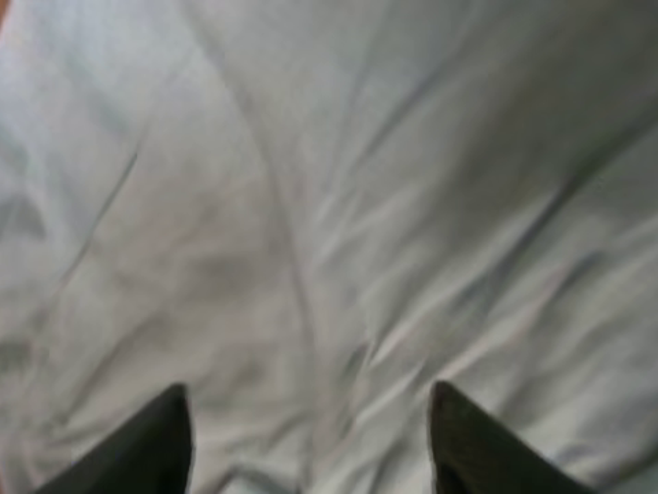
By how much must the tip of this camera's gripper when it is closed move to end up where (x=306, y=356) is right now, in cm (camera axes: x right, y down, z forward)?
(-0.3, 0.2, 5.3)

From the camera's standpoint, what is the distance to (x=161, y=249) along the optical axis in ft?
0.537

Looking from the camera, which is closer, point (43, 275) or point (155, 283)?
point (155, 283)

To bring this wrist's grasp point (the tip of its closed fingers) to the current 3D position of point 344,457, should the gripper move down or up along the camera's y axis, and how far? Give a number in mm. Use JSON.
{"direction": "down", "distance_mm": 39}

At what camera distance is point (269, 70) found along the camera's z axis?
0.409ft

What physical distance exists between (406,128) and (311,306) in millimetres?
62

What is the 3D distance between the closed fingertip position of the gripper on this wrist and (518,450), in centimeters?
4.4

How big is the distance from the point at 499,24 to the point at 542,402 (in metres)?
0.094

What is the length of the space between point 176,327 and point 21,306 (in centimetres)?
10.6

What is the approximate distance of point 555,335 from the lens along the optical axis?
0.112m

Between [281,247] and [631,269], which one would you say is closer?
[631,269]

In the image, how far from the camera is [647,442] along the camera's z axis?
0.109 metres

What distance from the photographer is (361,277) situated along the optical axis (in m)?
0.131

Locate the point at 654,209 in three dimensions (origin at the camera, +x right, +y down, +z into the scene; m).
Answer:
(0.069, -0.008, 0.096)

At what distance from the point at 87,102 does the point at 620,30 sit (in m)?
0.161

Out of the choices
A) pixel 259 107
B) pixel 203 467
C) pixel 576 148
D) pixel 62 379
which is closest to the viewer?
pixel 576 148

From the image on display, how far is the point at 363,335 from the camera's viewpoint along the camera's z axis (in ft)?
0.447

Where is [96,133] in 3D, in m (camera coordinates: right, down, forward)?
(-0.086, -0.042, 0.160)

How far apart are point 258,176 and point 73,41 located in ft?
0.281

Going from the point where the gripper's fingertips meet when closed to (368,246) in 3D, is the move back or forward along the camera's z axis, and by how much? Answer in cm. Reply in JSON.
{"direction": "forward", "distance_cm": 3.2}

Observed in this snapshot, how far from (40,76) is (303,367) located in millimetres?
146

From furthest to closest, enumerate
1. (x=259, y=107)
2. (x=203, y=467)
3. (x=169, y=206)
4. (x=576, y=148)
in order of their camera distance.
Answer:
(x=203, y=467) → (x=169, y=206) → (x=259, y=107) → (x=576, y=148)

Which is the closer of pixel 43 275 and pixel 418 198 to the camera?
pixel 418 198

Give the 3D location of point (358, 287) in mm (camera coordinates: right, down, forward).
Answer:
(9, 12, 133)

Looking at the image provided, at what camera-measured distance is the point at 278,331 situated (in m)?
0.151

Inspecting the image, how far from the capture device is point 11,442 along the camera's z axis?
27.2 centimetres

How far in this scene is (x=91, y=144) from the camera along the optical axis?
0.163 meters
